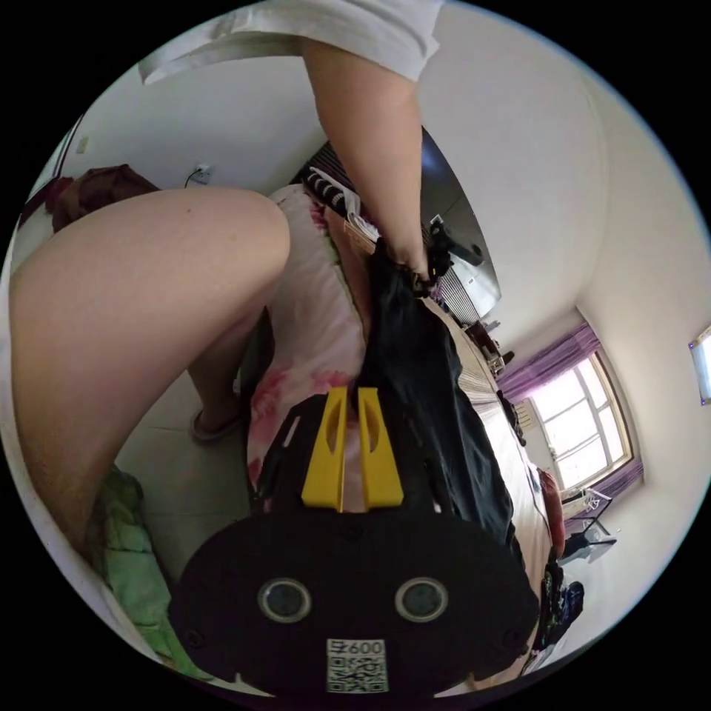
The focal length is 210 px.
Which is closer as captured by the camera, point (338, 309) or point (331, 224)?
point (338, 309)

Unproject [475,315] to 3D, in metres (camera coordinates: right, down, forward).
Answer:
(1.732, -0.694, 2.560)

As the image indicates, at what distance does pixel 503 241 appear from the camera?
1550mm

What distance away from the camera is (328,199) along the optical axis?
756 mm

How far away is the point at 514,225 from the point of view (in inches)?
54.55

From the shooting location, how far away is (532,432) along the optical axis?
12.770 ft

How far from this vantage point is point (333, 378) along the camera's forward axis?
33.0cm

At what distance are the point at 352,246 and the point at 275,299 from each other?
0.280m

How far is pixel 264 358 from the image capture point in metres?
0.564

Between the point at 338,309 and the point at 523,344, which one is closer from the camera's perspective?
the point at 338,309

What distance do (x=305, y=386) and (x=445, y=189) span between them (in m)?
1.640

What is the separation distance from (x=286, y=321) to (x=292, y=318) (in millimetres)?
26

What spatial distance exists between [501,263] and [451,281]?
0.732 meters

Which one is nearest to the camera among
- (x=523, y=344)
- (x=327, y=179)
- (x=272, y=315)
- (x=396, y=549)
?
(x=396, y=549)

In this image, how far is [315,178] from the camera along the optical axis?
2.672 feet

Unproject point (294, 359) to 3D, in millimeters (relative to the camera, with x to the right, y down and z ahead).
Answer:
(-106, -11, 389)

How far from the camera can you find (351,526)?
4.6 centimetres

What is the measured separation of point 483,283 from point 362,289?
230.4 centimetres

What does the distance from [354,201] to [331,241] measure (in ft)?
1.184

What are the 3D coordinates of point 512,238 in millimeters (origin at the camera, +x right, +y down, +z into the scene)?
(1665, -1298, 1529)

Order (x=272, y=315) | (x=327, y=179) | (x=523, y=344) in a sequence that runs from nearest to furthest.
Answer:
(x=272, y=315), (x=327, y=179), (x=523, y=344)

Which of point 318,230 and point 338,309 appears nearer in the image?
point 338,309

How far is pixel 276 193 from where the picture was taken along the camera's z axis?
974 mm
